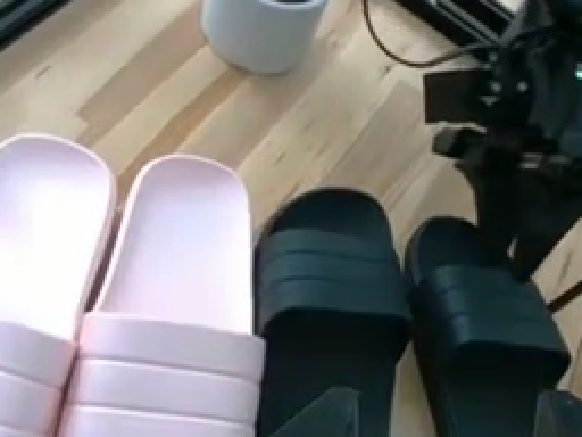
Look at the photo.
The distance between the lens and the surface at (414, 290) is 490 millimetres.
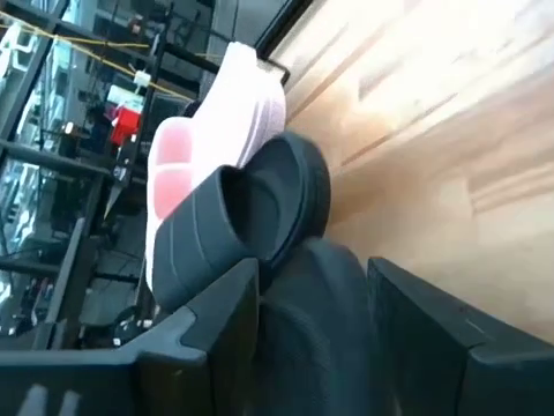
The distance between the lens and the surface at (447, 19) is 233 millimetres.
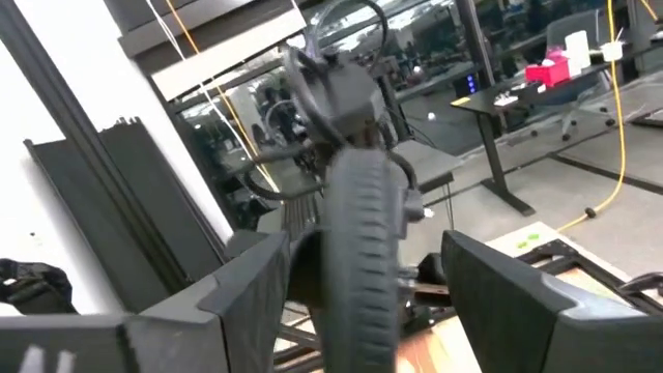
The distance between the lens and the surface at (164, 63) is 3429 millimetres.
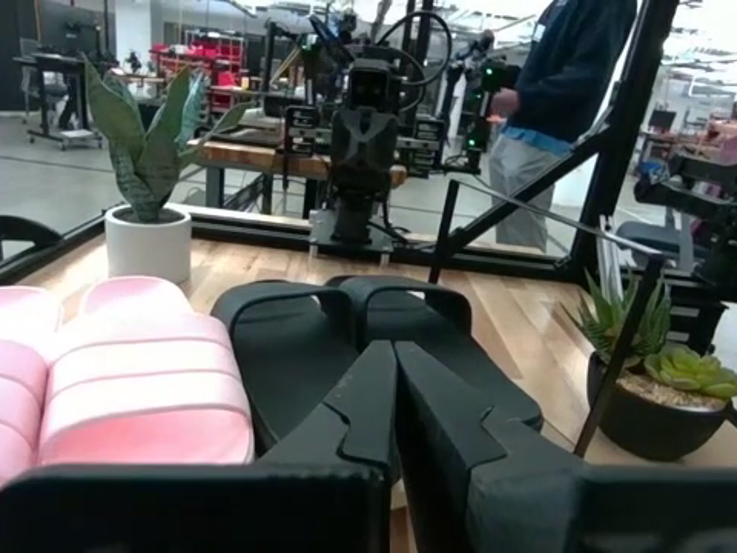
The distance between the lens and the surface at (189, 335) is 274 millimetres.
